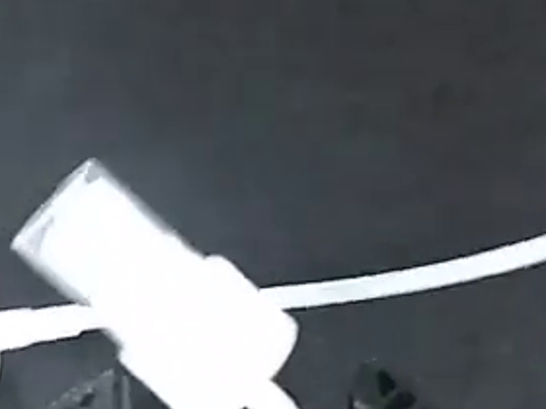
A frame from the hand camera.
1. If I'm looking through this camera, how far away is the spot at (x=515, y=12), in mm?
approximately 161 mm
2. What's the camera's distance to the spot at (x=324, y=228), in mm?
approximately 166 mm
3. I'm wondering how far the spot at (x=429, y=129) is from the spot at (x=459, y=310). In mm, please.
approximately 36 mm
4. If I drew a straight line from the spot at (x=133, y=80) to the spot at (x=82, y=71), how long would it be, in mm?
approximately 9 mm
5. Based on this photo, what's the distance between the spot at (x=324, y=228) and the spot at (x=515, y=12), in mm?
approximately 50 mm
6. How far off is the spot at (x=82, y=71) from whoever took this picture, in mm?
approximately 155 mm
